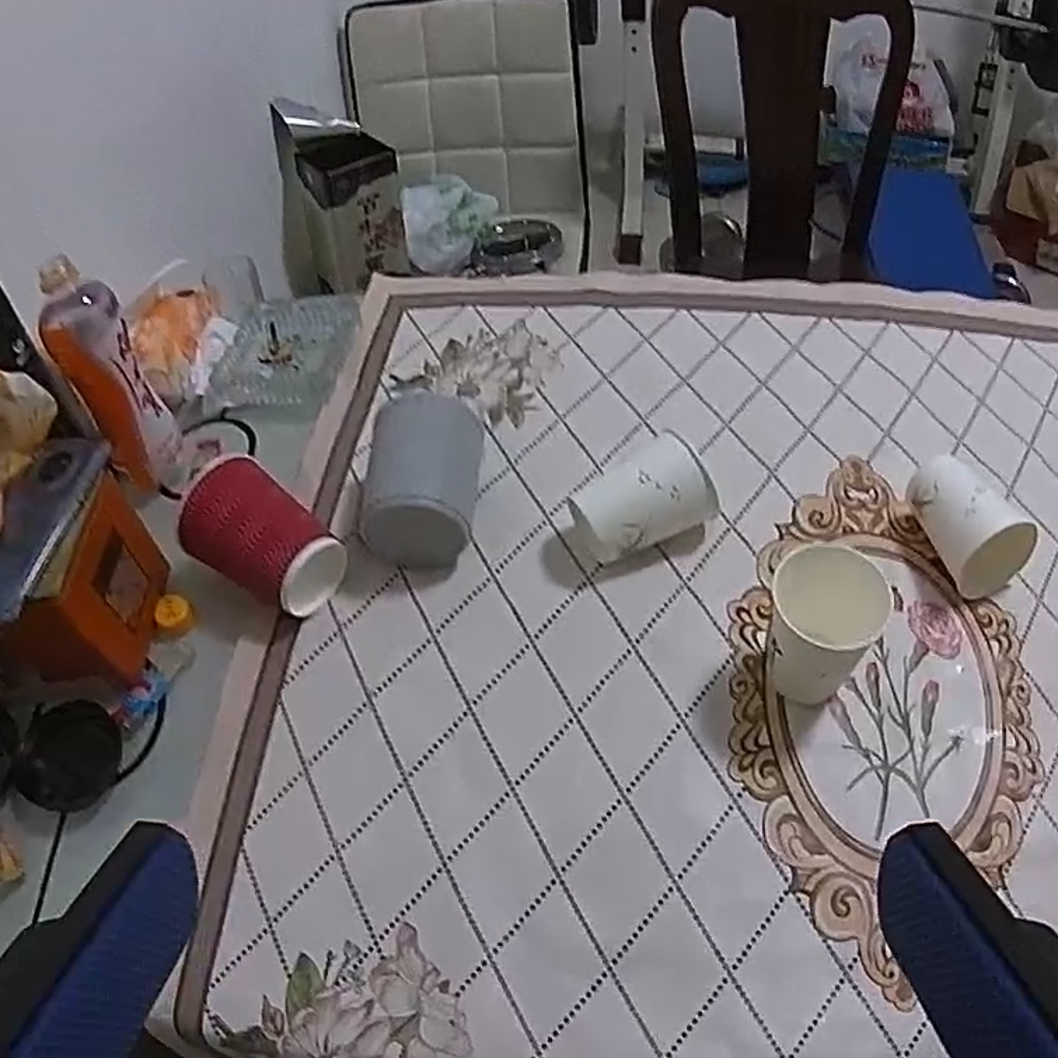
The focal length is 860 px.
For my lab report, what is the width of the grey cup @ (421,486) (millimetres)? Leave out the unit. 78
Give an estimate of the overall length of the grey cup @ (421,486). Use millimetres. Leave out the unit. 127
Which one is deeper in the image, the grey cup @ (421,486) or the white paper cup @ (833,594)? grey cup
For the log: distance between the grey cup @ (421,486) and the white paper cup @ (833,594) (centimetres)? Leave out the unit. 27.7
